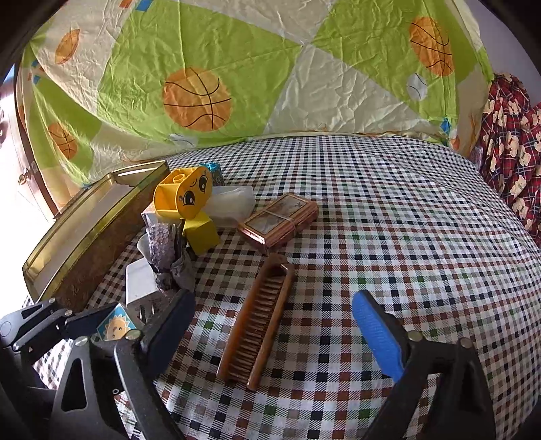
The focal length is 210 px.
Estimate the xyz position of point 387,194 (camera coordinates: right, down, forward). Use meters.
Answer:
(0.144, -0.048, 0.228)

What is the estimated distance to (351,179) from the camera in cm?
26.3

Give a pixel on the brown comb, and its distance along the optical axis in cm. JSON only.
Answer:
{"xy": [260, 318], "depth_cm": 12.4}

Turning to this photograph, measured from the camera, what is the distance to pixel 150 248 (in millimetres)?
135

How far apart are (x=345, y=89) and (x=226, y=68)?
23.8cm

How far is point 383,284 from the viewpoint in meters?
0.141

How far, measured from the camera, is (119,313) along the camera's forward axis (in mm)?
107

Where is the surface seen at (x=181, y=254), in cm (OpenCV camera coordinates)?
(-6.8, 1.6, 14.4)

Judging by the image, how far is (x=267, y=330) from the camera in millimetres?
116

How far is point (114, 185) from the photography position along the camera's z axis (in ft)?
1.118

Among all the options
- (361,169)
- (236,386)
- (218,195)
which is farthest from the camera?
(361,169)

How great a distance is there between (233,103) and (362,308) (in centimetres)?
41.5

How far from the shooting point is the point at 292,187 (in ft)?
0.848

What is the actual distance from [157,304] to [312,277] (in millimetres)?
127

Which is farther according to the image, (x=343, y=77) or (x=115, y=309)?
(x=343, y=77)

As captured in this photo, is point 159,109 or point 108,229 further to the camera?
point 159,109

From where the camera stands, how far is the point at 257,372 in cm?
9.6

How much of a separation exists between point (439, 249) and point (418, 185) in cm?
12.6
